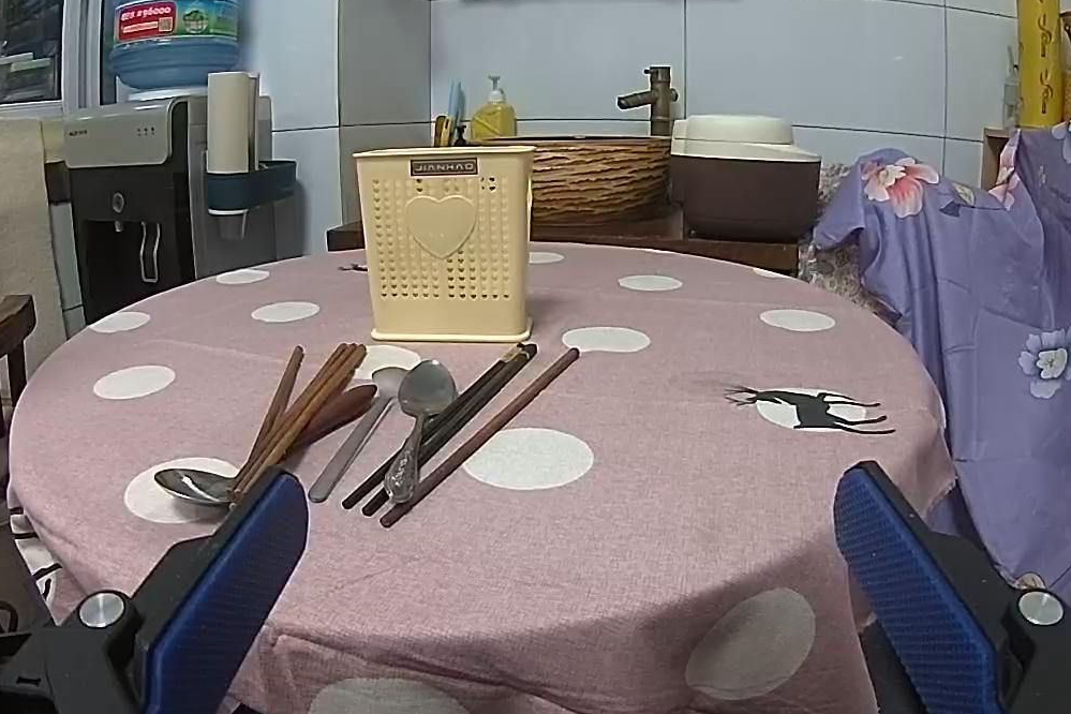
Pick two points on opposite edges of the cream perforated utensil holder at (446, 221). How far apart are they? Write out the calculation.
Actual span ≈ 13.2 cm
Opposite edges: (366, 243), (527, 243)
Apparent span = 527 - 366 = 161 px
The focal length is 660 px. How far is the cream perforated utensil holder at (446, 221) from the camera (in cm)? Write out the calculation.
Depth = focal length × actual span / apparent span = 660 × 13.2 / 161 = 54.1 cm
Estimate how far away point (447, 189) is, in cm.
50.5
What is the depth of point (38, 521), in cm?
25.0
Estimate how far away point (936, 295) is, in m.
0.84
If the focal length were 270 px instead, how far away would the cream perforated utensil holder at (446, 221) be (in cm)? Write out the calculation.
Depth = focal length × actual span / apparent span = 270 × 13.2 / 161 = 22.1 cm
